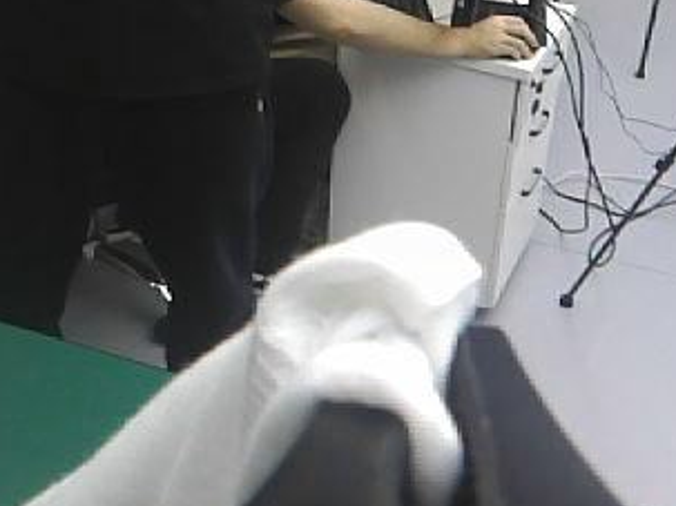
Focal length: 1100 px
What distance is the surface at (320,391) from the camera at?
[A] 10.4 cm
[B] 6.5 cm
[A] 10.4 cm
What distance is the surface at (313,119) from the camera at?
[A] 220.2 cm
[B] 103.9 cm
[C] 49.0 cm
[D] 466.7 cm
[A] 220.2 cm
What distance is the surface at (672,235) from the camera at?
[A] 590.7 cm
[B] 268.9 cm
[B] 268.9 cm
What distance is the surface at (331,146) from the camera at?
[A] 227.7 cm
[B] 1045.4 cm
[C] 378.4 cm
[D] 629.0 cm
[A] 227.7 cm
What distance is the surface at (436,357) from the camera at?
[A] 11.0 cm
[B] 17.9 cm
[A] 11.0 cm
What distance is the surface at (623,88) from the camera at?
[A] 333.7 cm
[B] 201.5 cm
[A] 333.7 cm
